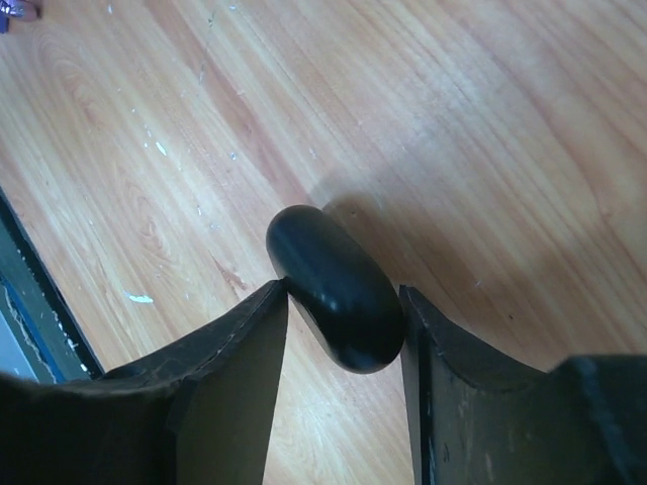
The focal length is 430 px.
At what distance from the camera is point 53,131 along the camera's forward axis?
0.294 meters

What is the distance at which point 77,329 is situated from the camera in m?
0.381

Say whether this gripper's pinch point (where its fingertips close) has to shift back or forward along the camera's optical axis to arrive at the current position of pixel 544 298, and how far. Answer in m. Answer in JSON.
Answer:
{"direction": "back", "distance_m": 0.029}

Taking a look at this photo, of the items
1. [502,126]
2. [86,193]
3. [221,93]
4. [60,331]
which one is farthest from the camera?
[60,331]

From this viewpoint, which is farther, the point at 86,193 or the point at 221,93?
the point at 86,193

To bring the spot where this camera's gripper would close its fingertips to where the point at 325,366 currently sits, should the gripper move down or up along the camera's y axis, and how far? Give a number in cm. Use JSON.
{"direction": "down", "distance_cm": 3.6}

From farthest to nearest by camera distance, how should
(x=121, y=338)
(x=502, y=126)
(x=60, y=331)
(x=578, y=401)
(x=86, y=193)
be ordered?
(x=60, y=331) > (x=121, y=338) > (x=86, y=193) > (x=502, y=126) > (x=578, y=401)

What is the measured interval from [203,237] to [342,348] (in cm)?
11.8

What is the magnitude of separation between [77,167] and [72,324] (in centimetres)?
16.3

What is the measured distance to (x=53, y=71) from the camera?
272 millimetres

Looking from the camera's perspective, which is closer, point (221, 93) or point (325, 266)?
point (325, 266)

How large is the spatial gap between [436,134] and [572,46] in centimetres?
4.2

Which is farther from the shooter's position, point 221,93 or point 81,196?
point 81,196

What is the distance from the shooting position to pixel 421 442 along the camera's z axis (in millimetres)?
86

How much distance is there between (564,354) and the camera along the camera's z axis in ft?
0.395

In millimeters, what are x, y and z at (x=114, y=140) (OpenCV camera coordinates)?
(-115, -56, 249)

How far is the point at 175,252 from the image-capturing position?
23.9cm

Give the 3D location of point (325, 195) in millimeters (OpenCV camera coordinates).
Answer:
(1, -18, 162)

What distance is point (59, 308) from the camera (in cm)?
39.6

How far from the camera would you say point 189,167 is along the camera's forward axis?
0.211m

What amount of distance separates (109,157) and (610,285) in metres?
0.254

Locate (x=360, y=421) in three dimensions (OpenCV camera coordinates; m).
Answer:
(0.016, 0.076, 0.183)

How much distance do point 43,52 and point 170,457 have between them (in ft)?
0.968

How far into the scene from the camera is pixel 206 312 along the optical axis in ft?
0.775

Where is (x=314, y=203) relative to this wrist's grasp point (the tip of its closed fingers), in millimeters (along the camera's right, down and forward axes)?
(-10, -32, 17)

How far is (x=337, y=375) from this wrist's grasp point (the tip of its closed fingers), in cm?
5.3

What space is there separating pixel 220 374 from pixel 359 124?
0.317ft
